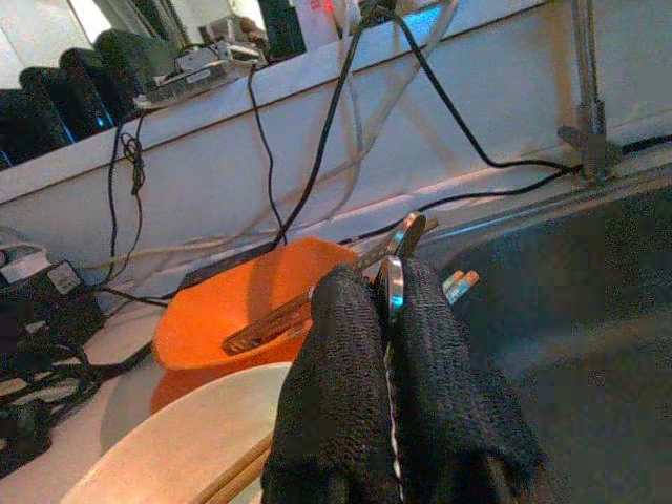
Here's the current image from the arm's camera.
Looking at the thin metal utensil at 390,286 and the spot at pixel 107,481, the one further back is the spot at pixel 107,481.
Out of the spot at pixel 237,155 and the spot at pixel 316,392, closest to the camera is the spot at pixel 316,392.
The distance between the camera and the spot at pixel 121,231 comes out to 57 cm.
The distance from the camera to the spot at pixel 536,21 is 45 cm.
